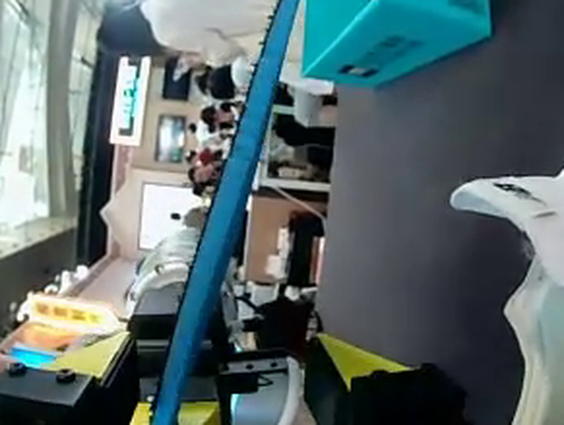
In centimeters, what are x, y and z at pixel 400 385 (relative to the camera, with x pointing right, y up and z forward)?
(2.7, -3.8, 8.2)

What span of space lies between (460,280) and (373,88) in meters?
0.43

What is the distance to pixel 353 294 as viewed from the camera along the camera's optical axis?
0.76 m

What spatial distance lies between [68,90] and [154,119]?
1534 mm

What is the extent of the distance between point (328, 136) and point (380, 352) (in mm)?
2344

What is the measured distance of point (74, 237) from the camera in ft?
21.21

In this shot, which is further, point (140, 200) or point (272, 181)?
point (140, 200)

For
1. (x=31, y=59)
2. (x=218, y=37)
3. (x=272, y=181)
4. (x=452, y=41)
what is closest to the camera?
(x=452, y=41)

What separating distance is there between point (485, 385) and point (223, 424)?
0.970 feet

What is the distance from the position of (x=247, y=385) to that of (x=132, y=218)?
673.3 cm

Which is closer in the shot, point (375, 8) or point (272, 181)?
point (375, 8)

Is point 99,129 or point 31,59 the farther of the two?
point 99,129

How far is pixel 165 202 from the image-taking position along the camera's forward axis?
646.8 cm

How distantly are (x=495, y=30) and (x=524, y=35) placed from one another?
2.07 inches

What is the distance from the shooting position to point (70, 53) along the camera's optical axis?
5.23 metres

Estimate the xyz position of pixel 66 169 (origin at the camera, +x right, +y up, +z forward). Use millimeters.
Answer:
(-3460, 668, 5918)

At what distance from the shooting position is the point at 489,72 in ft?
1.27

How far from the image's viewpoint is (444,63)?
478 millimetres

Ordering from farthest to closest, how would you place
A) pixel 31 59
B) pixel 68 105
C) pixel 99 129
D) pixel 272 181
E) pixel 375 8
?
pixel 99 129 → pixel 68 105 → pixel 31 59 → pixel 272 181 → pixel 375 8

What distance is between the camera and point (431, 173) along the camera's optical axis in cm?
51.5

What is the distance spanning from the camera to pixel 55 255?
6.08 m

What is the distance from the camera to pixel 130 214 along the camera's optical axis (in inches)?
255.14

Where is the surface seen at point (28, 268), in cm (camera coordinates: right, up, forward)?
(-395.6, -95.3, 549.8)
